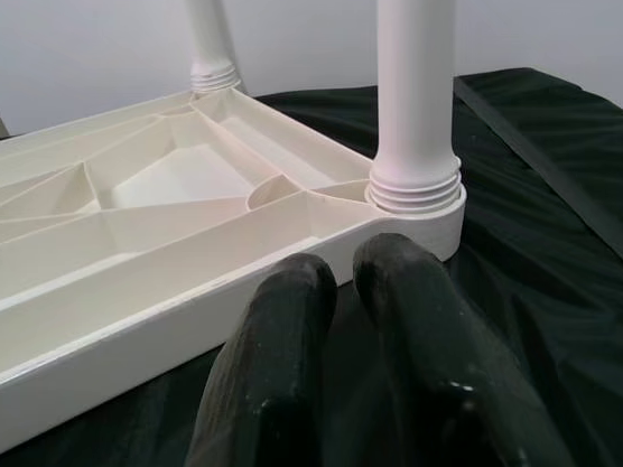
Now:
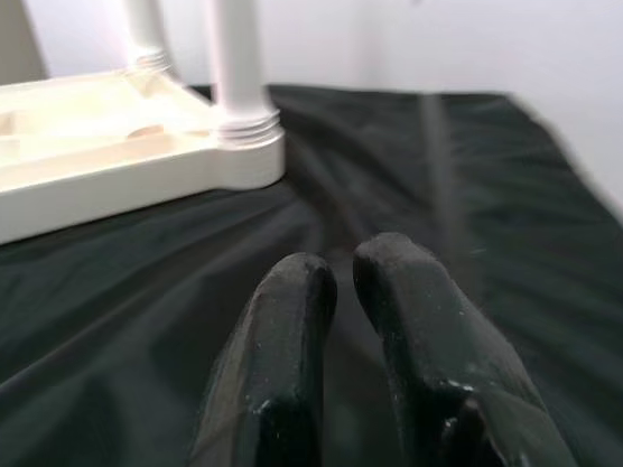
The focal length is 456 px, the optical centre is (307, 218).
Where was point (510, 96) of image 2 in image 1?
[542, 75]
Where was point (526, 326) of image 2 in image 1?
out of view
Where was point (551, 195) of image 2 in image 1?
out of view
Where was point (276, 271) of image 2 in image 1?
on the gripper
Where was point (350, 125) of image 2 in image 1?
hidden
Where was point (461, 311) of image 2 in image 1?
on the gripper
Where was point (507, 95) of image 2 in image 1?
[538, 74]
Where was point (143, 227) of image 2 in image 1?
hidden
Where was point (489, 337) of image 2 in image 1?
on the gripper
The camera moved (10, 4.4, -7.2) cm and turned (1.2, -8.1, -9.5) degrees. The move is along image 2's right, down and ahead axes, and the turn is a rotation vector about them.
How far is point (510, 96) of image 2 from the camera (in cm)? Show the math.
In image 1: (542, 75)
Lens distortion: small
Corrected for the turn = (542, 75) rotated by (-1.2, 8.1, 9.5) degrees = (651, 122)
Disparity in x = 651 - 510 = 141 px
Pixels from centre = 651 - 307 = 344 px
Depth = (focal length * move right - pixels from centre * move ahead) / disparity = (456 * 10 - 344 * (-7.2)) / 141 = (4560 - (-2476.8)) / 141 = 7036.8 / 141 = 49.9 cm
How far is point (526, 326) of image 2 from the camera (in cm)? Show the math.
In image 1: out of view, so can't triangulate
Estimated depth ≈ 20.2 cm
